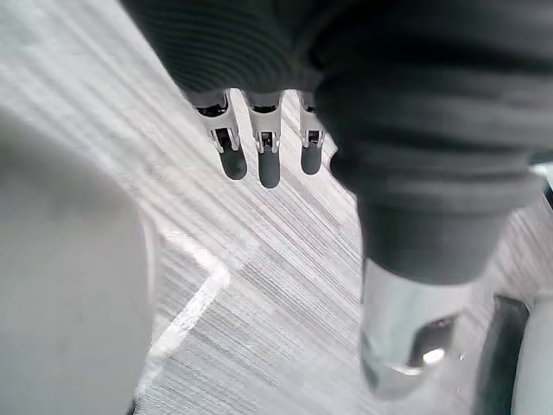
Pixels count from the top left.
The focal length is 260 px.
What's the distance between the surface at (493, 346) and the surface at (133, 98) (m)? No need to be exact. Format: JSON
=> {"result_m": 1.50}
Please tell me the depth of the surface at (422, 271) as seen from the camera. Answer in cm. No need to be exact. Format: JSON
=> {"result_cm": 7}
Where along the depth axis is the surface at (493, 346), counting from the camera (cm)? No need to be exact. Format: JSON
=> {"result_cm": 107}
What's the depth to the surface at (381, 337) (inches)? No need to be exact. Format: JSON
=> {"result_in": 4}
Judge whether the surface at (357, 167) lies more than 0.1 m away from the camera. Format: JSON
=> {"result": false}
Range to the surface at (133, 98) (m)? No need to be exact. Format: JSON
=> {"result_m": 0.49}
